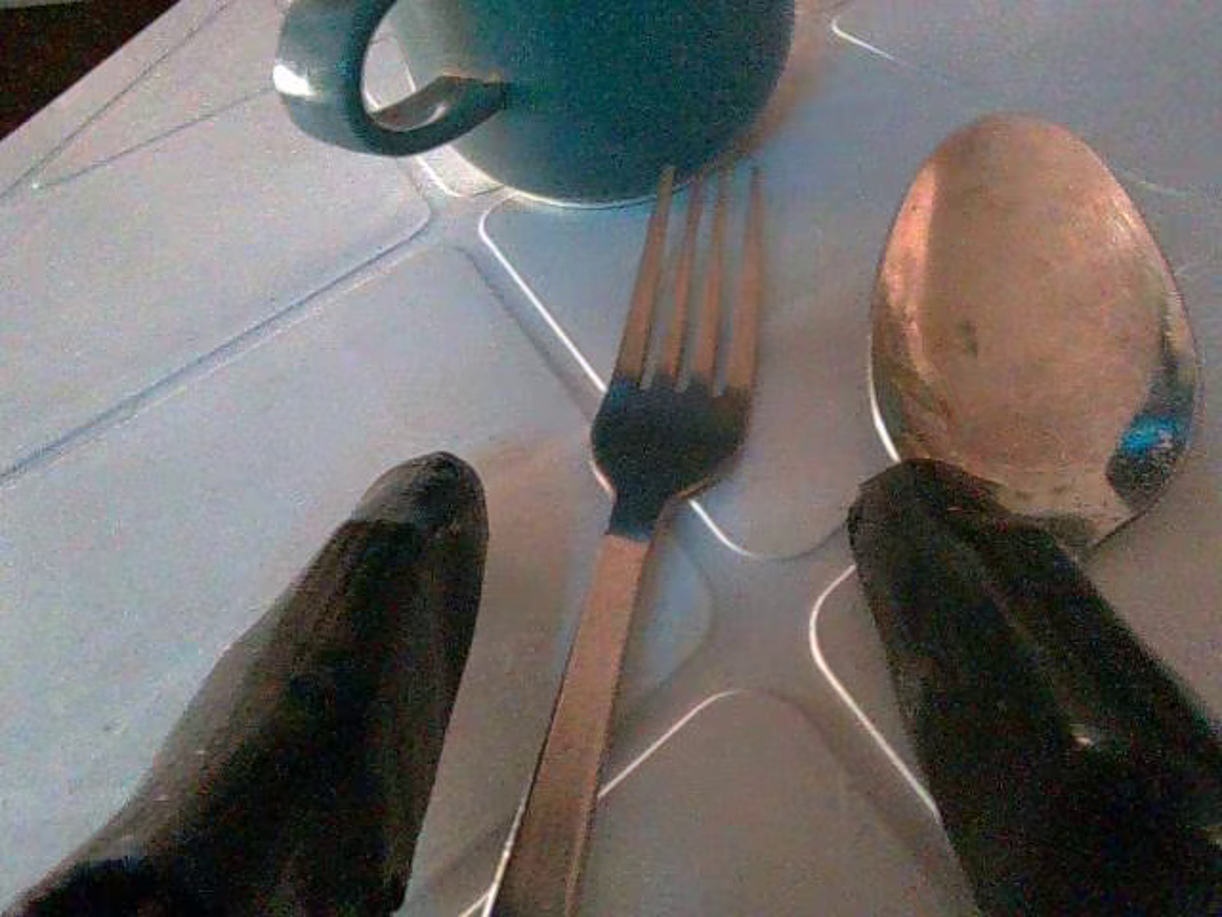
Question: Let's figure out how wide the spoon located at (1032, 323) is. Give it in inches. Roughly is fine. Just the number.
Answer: 2

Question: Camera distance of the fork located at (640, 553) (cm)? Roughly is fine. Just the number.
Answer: 10

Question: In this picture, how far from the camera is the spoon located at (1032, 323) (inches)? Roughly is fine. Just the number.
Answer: 4

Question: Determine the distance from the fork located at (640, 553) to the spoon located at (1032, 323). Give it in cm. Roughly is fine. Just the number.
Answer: 6

